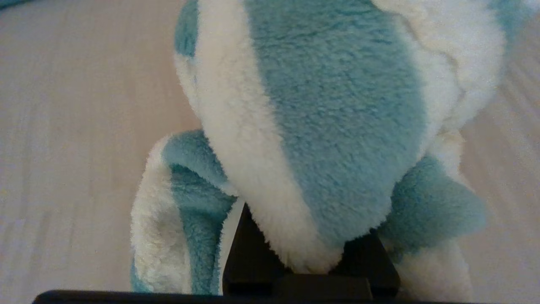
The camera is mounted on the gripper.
Q: What's the depth of the point at 470,257 in this frame? A rough figure will do.
A: 12 cm
Q: farther from camera: the point at 473,176 than the point at 44,208?
A: Nope
Q: Distance from camera to the point at 43,72: does it exceed 50 cm?
A: Nope
Q: Give me the depth of the point at 82,255. A rough figure will do.
A: 15 cm
Q: Is the point at 95,117 or is the point at 97,259 the farther one from the camera?
A: The point at 95,117
Q: distance the point at 97,259 and the point at 470,257
A rough figure will do.
A: 18 cm
